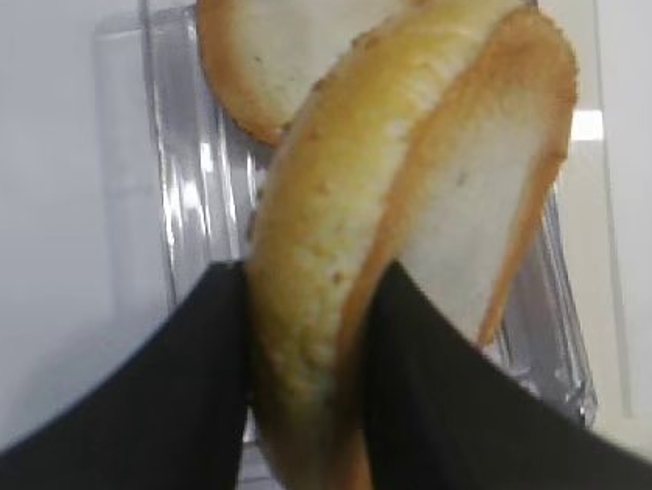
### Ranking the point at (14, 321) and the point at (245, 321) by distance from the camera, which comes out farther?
the point at (14, 321)

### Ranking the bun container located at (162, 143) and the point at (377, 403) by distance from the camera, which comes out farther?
the bun container located at (162, 143)

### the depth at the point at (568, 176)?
approximately 309 mm

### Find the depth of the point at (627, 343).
approximately 302 mm

